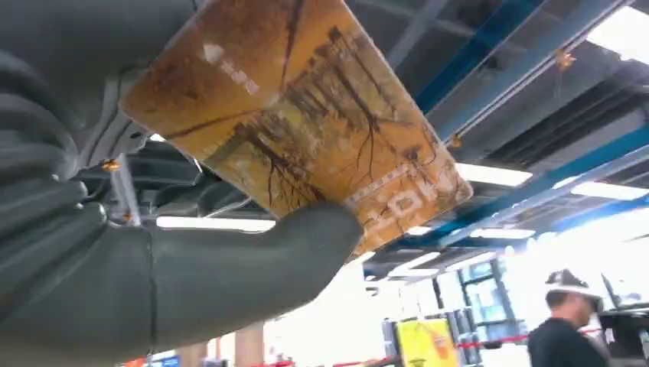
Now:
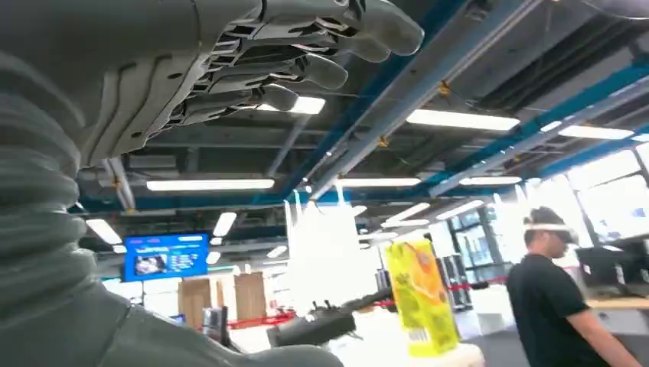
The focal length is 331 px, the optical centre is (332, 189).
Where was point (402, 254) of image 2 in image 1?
[417, 334]
